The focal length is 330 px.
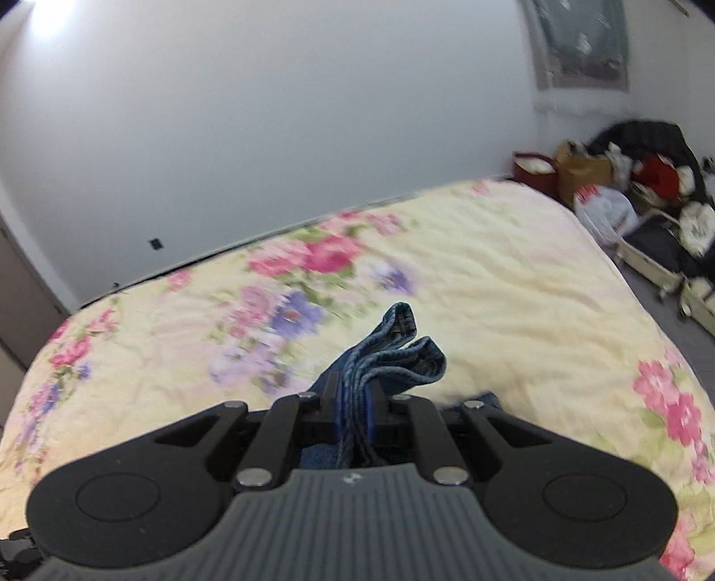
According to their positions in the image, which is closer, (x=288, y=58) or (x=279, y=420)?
(x=279, y=420)

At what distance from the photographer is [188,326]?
26.74 inches

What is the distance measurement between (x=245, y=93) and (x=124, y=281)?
183.9 centimetres

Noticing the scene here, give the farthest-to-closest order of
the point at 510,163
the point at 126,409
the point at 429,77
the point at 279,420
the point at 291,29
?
the point at 510,163 > the point at 429,77 > the point at 291,29 > the point at 126,409 > the point at 279,420

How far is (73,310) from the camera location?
2.48m

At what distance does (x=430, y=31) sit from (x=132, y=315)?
1.73 m

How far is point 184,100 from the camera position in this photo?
1.41 m

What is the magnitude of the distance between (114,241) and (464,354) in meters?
2.56

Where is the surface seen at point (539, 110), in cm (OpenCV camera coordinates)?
(106.9, -109.3, 146.3)

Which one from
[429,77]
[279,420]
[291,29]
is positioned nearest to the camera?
[279,420]

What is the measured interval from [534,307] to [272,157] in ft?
5.30

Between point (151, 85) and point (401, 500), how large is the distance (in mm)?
2105

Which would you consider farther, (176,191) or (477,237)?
(176,191)

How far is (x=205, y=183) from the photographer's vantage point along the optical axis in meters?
1.76

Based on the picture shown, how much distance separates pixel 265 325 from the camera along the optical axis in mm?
599

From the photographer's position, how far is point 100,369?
672mm

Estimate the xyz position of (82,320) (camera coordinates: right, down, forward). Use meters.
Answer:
(-0.987, 0.070, 0.923)

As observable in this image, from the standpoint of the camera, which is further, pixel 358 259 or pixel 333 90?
pixel 333 90

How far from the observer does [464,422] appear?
8.1cm

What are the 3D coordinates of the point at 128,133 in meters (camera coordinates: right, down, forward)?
(-1.367, -1.015, 1.496)

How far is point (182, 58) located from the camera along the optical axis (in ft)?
4.07

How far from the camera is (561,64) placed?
48.66 inches

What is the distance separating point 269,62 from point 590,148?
187.1cm
